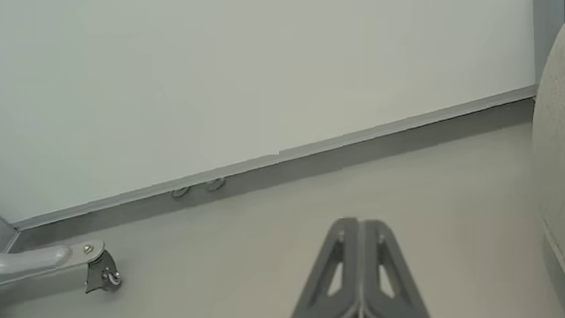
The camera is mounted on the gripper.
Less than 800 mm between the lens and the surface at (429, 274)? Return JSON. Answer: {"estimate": true}
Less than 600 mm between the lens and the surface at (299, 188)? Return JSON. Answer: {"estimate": false}
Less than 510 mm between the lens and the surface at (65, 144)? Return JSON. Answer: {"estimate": false}
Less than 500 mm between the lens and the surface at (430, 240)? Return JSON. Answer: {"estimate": false}
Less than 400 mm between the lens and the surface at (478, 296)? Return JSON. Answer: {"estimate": false}
